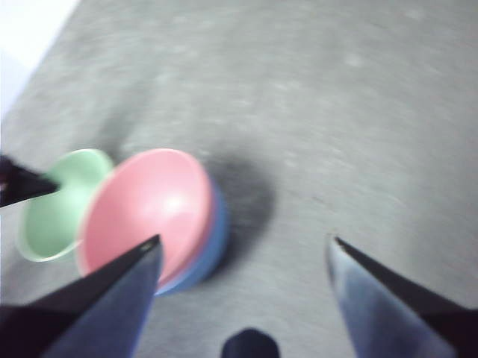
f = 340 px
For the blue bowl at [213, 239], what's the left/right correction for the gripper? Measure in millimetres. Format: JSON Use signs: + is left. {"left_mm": 28}
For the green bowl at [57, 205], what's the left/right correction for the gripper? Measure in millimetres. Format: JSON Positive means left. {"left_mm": 255}
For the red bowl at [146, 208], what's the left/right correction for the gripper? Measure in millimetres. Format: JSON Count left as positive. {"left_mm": 115}
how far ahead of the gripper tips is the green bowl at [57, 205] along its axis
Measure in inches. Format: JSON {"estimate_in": 11.9}
